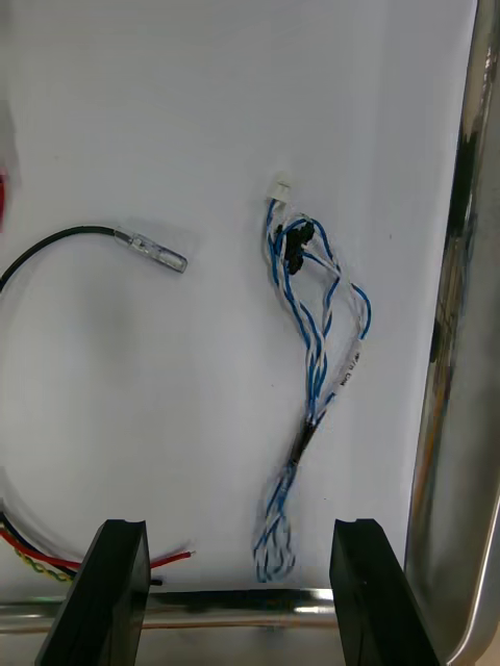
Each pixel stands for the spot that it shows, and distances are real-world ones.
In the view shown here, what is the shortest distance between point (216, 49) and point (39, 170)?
0.059 m

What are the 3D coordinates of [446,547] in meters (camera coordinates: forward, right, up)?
(0.145, 0.073, -0.077)

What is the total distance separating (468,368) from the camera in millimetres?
128

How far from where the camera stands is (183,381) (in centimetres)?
13.9

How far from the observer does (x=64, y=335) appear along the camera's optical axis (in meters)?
0.133

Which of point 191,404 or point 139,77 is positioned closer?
point 139,77

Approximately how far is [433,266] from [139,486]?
0.128m

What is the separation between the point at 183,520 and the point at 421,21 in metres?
0.178

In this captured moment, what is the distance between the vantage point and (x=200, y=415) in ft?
0.472

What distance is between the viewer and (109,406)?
0.465 ft

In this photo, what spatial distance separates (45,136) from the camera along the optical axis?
11.4 cm

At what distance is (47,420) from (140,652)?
0.099 meters

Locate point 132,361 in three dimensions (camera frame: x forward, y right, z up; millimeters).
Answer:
(136, -36, -10)

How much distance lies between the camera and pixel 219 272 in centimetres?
12.7

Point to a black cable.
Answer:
(59, 236)

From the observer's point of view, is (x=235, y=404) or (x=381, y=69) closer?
(x=381, y=69)

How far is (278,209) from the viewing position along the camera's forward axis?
12.2cm

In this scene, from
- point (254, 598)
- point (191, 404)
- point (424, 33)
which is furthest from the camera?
point (254, 598)
